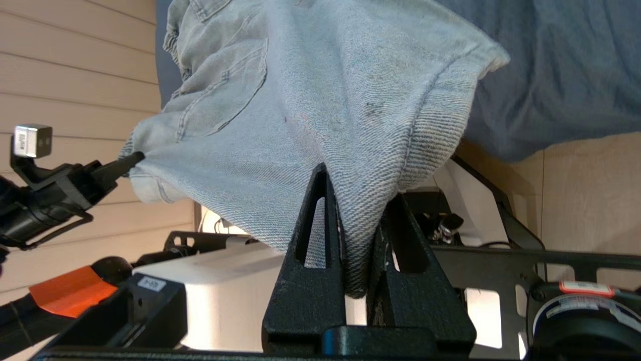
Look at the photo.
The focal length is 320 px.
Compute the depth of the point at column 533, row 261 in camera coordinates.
33.3 cm

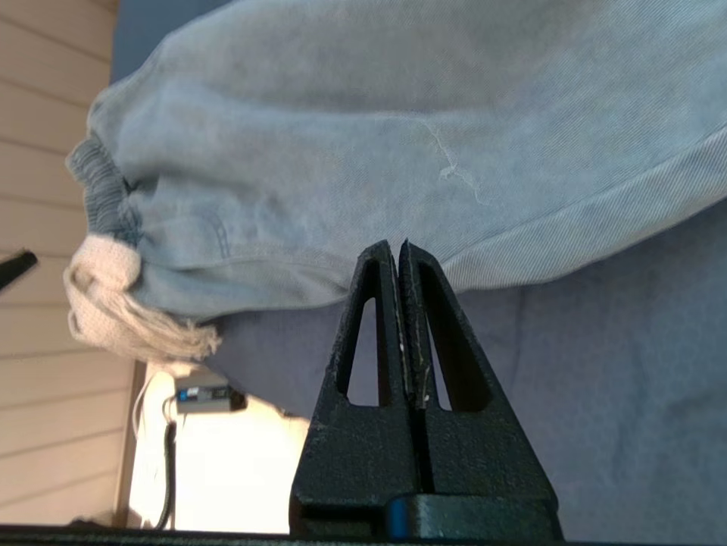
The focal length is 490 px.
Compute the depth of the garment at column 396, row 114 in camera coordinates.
29.1 cm

